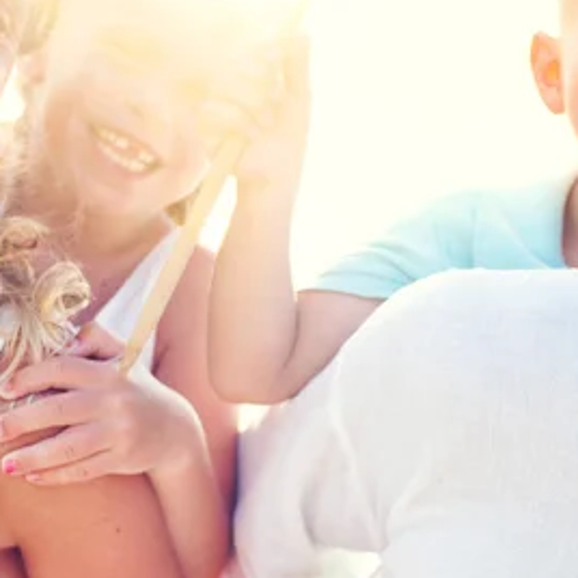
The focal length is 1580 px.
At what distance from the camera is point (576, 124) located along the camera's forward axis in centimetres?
299

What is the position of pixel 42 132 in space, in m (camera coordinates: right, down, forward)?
(-0.46, -0.29, 2.98)

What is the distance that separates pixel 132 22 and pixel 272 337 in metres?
0.69

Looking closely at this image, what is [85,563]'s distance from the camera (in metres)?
2.23

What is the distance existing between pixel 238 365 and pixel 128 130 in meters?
0.54

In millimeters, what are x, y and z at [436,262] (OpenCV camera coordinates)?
(271, -49, 2894)

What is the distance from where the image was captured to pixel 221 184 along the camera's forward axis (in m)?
2.22

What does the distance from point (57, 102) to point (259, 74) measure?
0.70m

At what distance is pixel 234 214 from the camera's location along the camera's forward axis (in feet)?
8.47

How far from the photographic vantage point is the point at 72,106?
115 inches

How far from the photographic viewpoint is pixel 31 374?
2.23 meters

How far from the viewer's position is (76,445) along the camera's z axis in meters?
2.15

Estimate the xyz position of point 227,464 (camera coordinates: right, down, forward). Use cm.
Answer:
(-10, 29, 263)

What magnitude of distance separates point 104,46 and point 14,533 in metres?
1.03

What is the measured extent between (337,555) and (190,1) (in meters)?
1.07

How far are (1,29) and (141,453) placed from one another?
639 mm

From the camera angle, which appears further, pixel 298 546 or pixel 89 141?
pixel 89 141

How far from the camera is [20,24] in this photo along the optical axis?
231 cm

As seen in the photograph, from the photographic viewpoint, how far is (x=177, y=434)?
229 centimetres
